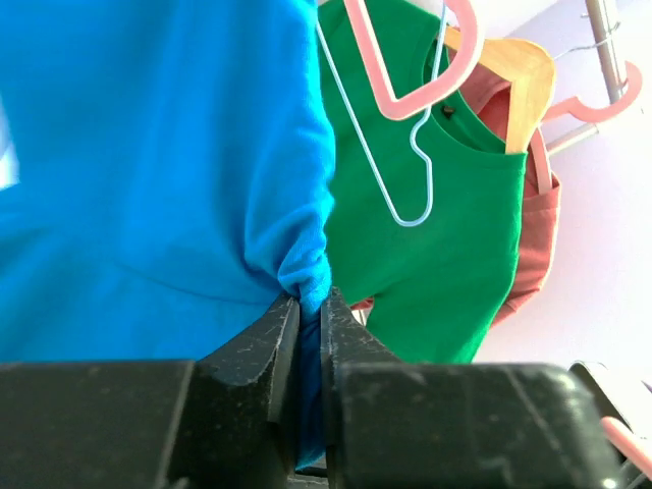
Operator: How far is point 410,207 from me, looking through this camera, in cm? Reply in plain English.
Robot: From the viewpoint of this photo, point 410,207 is 50.4 centimeters away.
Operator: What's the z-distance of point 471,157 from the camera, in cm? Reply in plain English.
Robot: From where the picture was taken, point 471,157 is about 46.2 centimeters away.
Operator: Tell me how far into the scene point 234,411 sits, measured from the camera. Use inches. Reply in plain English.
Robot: In this image, the depth of point 234,411 is roughly 1.9 inches.
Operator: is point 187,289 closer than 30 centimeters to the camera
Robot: Yes.
